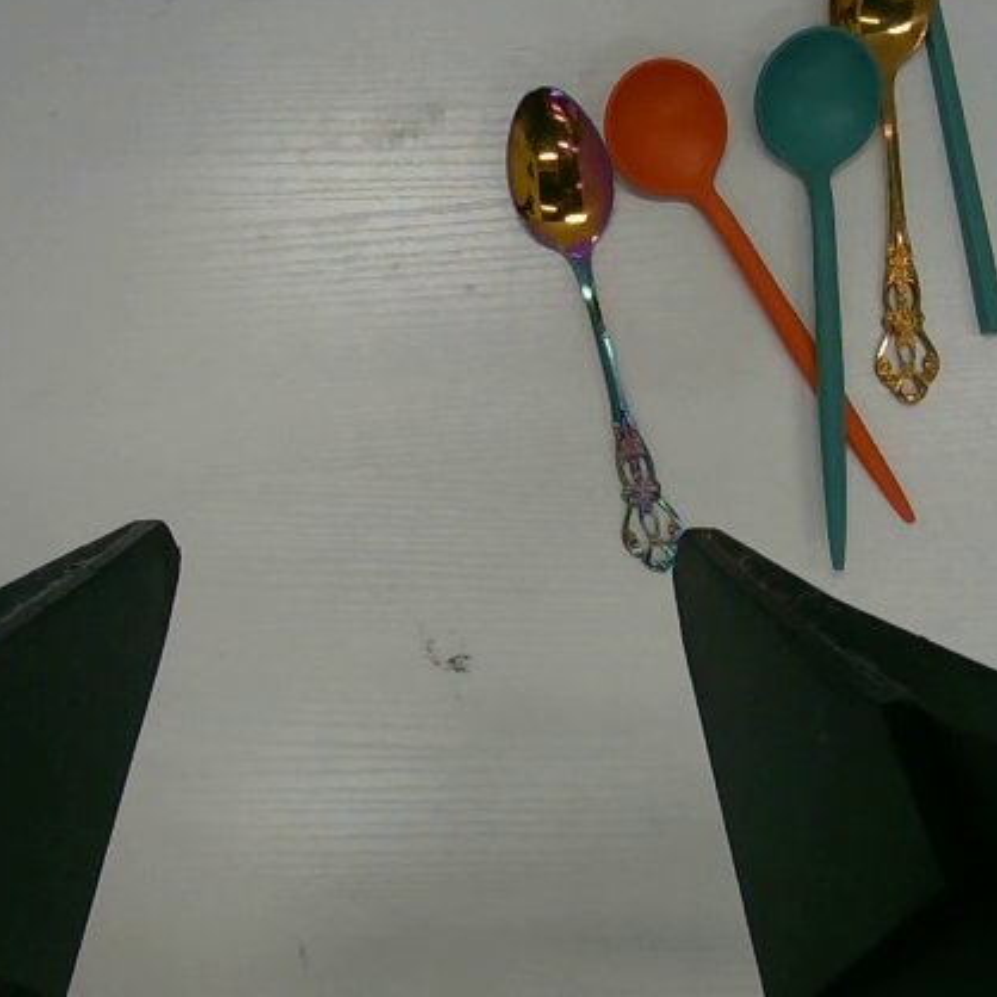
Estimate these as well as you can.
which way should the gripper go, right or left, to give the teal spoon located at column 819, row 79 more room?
Left.
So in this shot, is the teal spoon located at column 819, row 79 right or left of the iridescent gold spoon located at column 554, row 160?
Right.
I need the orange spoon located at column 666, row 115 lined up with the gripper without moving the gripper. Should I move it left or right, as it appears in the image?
Left.
